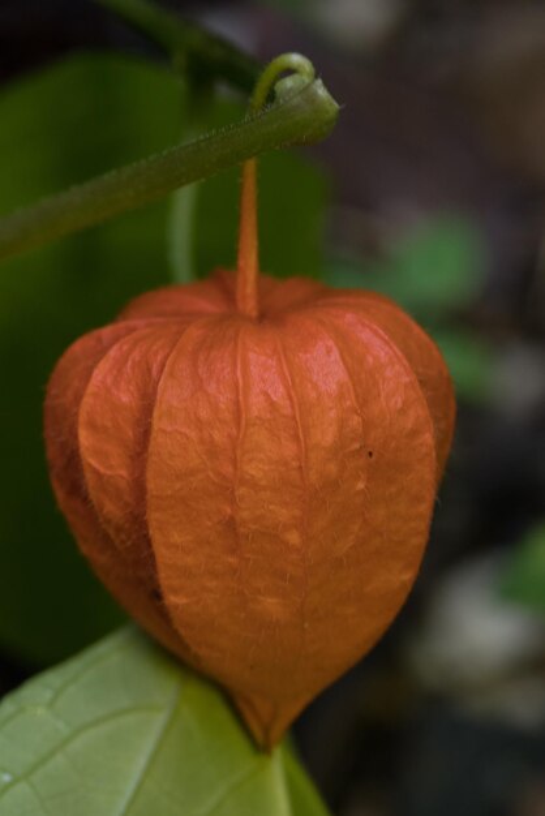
<question>Estimate depth: the orange physalis husk at column 253, row 472.</question>
<answer>About 223 mm</answer>
<question>How far is point column 88, row 256 from where the picture was taken?</question>
<answer>About 314 mm</answer>
<question>Does the orange stem at column 249, row 189 lie beyond 100 mm of the camera? (yes/no)</question>
<answer>Yes</answer>
<question>What's the camera's distance to point column 325, row 600?</question>
<answer>About 231 mm</answer>
<question>How far away from the viewer does point column 383, row 334 sit?</question>
<answer>About 231 mm</answer>
<question>What's the as-the-crow-flies distance from the orange physalis husk at column 253, row 472 to the orange stem at column 249, row 189?</question>
<answer>About 35 mm</answer>
